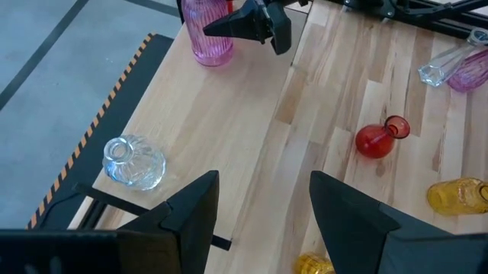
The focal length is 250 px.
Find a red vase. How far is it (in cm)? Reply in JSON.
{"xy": [377, 136], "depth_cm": 45.0}
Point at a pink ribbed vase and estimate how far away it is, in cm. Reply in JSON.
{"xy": [212, 49], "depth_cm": 36.5}
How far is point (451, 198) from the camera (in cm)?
42.4
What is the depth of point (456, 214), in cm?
43.3
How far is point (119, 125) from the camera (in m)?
1.378
